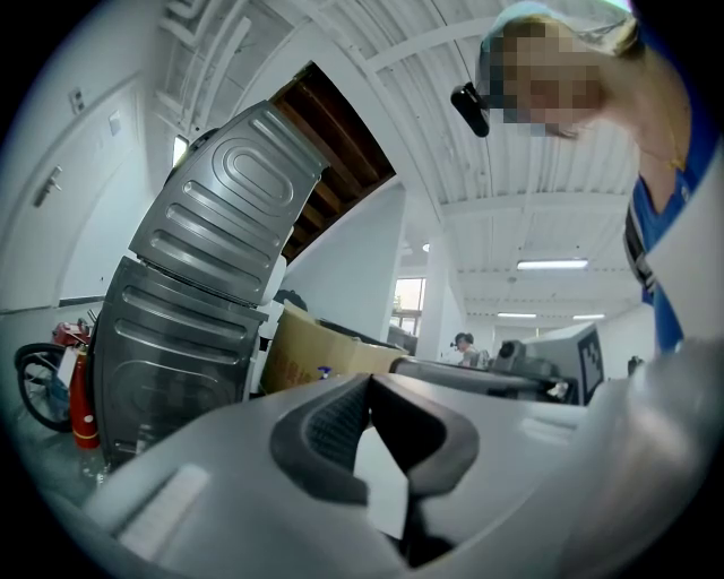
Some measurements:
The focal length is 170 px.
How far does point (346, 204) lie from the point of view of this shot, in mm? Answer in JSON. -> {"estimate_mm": 1759}
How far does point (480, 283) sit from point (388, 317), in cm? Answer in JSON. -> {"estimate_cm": 312.2}
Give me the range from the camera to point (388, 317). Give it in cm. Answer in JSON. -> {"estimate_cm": 125.6}
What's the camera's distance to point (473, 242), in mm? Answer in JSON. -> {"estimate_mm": 2384}
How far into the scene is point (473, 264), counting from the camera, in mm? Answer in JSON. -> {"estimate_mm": 2928}
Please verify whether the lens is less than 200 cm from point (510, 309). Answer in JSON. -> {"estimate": false}
